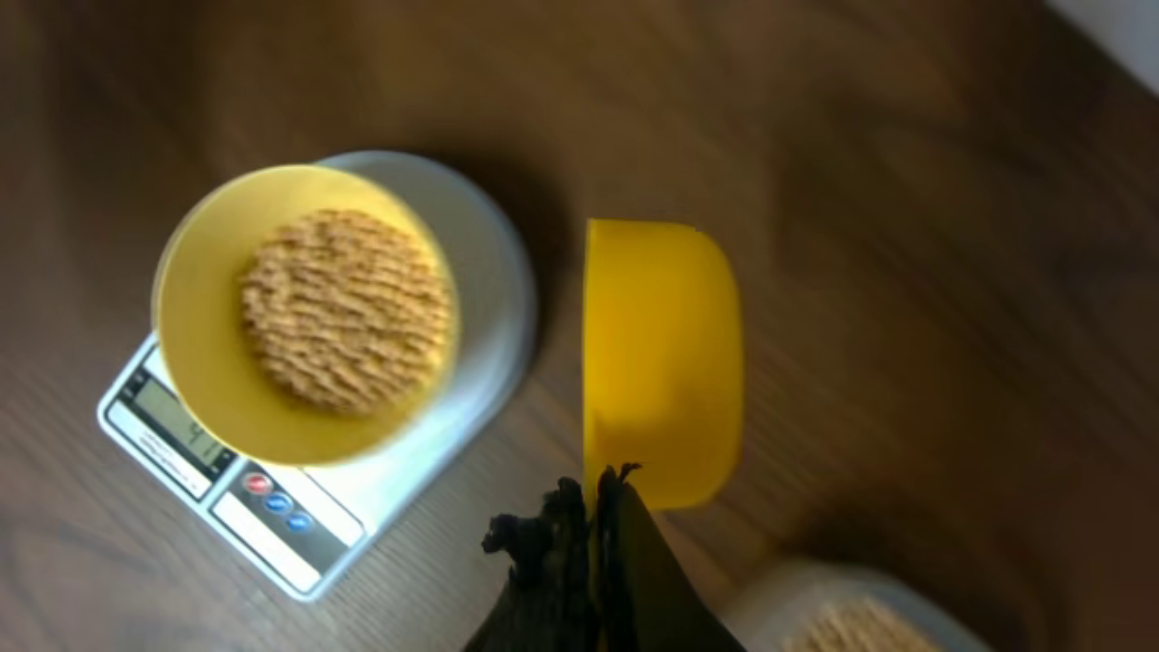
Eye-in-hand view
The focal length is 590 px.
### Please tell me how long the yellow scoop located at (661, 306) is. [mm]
61mm or so.

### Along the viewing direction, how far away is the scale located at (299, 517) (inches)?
Maybe 11.7in.

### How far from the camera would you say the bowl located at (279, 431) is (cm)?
It's about 24.7cm away.

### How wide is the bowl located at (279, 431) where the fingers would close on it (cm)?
Maybe 12.0cm.

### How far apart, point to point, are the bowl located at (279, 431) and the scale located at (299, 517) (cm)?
Around 7.4cm, point to point.

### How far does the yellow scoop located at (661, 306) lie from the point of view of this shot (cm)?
12.1cm.

